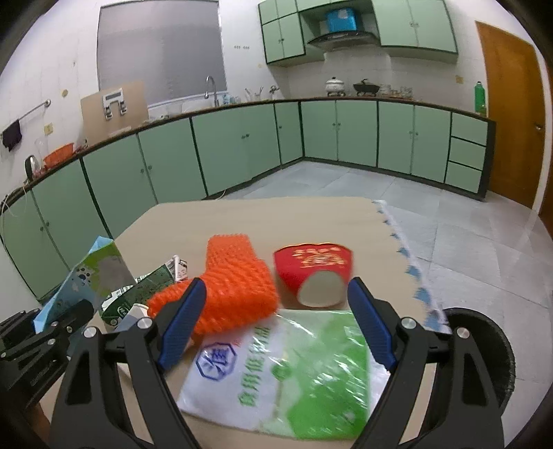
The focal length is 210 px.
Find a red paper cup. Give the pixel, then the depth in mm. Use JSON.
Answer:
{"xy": [311, 273], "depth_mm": 186}

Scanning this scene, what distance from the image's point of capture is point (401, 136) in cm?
160.6

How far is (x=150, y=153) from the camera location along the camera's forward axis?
4.010 feet

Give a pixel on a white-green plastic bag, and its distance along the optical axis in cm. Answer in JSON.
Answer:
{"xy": [287, 373], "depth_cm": 13.6}

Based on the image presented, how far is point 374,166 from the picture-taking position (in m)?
1.958

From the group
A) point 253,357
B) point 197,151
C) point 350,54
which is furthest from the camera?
point 350,54

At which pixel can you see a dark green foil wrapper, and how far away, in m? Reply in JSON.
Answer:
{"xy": [145, 290], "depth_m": 0.199}

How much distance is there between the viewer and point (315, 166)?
2.294 meters

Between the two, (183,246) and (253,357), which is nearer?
(253,357)

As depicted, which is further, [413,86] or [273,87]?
[273,87]

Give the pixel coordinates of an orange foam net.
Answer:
(235,287)

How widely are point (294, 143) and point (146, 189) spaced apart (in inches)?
65.79

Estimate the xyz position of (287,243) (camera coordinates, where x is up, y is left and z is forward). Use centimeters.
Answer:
(-2.5, -1.2, 30.4)

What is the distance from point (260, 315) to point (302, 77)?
3123 millimetres

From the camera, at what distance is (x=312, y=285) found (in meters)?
0.188

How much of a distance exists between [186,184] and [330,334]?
5.304 ft

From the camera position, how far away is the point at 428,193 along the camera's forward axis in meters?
1.494

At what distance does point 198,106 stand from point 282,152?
1025 millimetres

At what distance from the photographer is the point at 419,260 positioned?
0.887 m

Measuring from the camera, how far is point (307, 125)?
223.6 centimetres

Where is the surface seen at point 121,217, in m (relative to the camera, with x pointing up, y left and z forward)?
(0.062, 1.097, 1.182)
